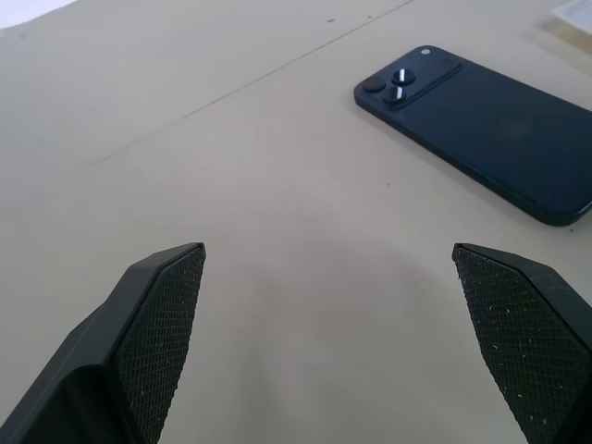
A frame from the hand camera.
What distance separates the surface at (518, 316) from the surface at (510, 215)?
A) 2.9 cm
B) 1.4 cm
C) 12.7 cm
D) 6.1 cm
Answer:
C
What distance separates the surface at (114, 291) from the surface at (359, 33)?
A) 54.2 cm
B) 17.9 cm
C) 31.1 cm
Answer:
C
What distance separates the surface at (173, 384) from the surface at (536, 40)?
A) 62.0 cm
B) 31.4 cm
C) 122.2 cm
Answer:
B
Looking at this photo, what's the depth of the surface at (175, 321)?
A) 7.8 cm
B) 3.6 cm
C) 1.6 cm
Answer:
A
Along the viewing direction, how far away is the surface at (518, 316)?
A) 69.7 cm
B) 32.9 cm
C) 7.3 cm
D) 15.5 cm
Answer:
C
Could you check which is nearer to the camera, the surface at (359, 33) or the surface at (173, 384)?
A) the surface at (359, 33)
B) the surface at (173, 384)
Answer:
B
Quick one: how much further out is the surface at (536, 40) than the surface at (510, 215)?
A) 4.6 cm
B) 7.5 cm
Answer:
B
